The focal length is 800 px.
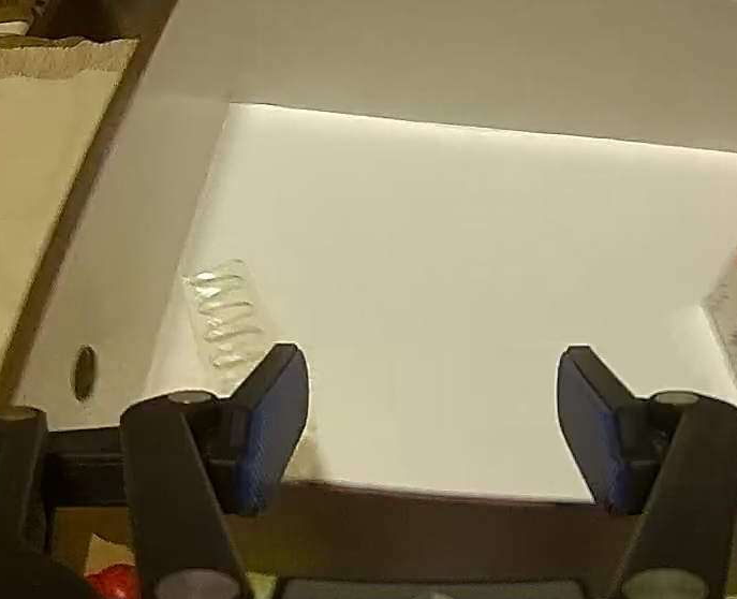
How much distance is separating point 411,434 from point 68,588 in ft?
0.896

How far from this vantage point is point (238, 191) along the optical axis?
396mm

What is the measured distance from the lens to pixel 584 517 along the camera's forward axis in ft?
0.649

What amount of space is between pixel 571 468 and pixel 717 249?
0.143 metres

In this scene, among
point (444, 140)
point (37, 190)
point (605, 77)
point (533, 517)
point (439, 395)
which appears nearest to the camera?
point (533, 517)

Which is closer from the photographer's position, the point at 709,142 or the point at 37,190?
the point at 709,142

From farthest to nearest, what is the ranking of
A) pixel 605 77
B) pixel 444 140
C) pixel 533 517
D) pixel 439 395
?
pixel 444 140, pixel 605 77, pixel 439 395, pixel 533 517

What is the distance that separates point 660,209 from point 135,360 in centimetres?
26.5

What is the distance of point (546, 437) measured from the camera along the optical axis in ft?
1.081

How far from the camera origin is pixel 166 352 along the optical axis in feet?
1.140

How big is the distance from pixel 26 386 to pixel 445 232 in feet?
0.727

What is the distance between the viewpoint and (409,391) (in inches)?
13.46

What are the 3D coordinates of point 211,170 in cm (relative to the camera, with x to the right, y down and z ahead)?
(-8.1, -6.5, 40.3)

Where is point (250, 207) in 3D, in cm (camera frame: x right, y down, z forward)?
(-5.9, -4.4, 39.2)

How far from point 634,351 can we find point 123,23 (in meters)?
1.256

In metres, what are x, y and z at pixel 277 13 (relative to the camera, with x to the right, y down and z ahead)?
(-0.046, -0.137, 0.368)

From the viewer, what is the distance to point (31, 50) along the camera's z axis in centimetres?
86.0

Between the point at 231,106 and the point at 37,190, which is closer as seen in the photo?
the point at 231,106

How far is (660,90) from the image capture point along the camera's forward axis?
37.9cm

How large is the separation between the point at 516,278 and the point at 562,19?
12.4 cm

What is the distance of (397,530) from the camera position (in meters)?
0.218

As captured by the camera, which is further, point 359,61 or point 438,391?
point 359,61

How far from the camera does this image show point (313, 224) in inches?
15.25
